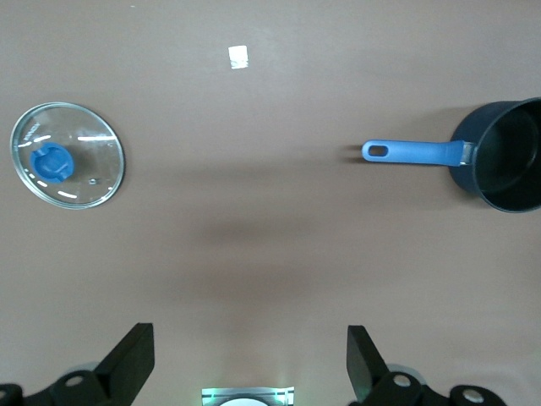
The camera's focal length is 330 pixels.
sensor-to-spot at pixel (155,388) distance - 27.1in
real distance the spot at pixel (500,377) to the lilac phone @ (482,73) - not found
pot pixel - (507,156)
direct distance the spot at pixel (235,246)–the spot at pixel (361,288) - 10.1in
